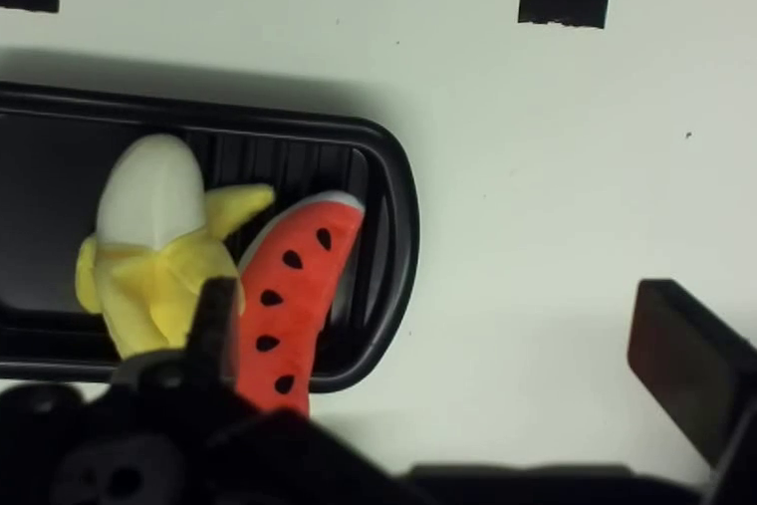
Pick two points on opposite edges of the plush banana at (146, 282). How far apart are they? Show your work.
Physical span: about 9.4 cm
Edge pixels: (116, 349), (199, 170)
Span in pixels = sqrt((199 - 116)^2 + (349 - 170)^2) = 197 px
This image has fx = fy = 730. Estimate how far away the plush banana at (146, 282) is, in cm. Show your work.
Distance = focal length * physical span / span in pixels = 730 * 9.4 / 197 = 34.8 cm
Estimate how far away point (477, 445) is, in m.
0.456
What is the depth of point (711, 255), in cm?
44.2
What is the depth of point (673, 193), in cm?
42.9
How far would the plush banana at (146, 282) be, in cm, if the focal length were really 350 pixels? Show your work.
Distance = focal length * physical span / span in pixels = 350 * 9.4 / 197 = 16.7 cm
